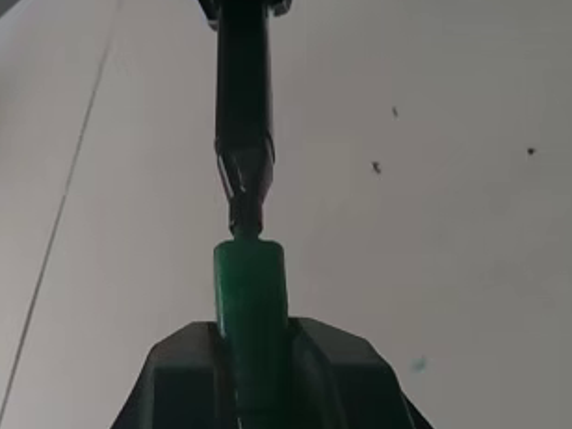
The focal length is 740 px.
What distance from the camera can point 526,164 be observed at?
0.205 metres

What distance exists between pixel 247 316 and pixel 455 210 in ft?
0.401

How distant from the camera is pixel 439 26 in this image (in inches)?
10.27

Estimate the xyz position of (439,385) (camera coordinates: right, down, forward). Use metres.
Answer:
(0.036, 0.041, 0.177)

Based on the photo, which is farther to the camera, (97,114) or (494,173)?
(97,114)

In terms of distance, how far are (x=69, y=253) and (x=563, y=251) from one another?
22.3 centimetres

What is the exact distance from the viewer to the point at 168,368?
7.6cm

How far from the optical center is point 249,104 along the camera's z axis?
11.8 cm

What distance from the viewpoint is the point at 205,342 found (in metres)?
0.088

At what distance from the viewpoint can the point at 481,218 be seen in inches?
7.94

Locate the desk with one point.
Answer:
[558,210]

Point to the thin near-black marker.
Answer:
(240,119)

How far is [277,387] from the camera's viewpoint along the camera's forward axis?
0.308ft

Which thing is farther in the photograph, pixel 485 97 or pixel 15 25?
pixel 15 25

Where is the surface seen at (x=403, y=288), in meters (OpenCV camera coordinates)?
(0.031, 0.020, 0.202)

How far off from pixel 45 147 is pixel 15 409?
0.634 ft

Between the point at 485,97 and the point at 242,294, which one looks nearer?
the point at 242,294

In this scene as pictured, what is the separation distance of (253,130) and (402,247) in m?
0.105

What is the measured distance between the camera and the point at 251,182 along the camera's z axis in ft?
0.364
